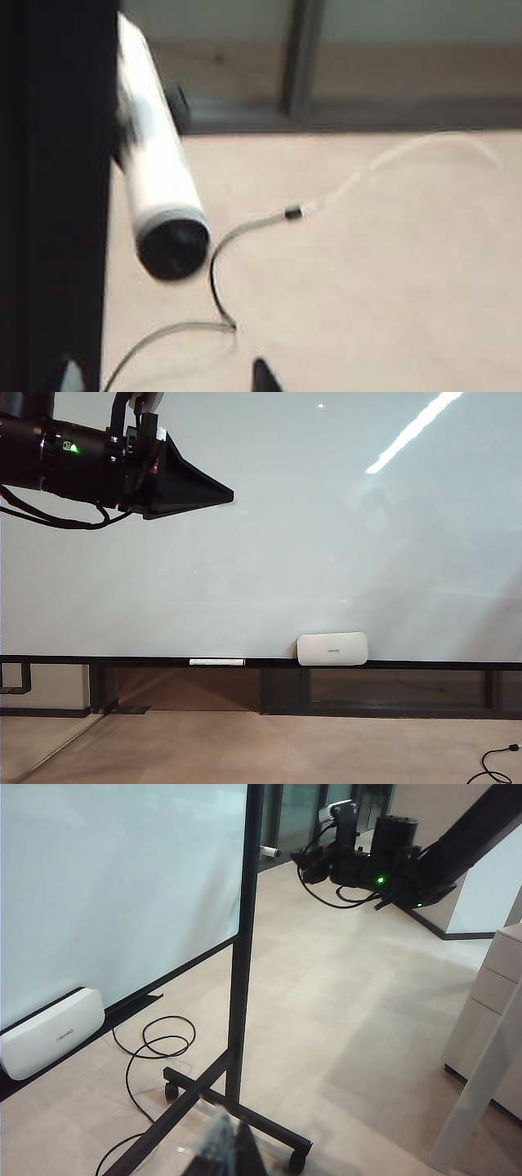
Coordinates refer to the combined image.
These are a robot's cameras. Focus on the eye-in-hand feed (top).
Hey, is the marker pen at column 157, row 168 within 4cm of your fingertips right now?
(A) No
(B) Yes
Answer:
A
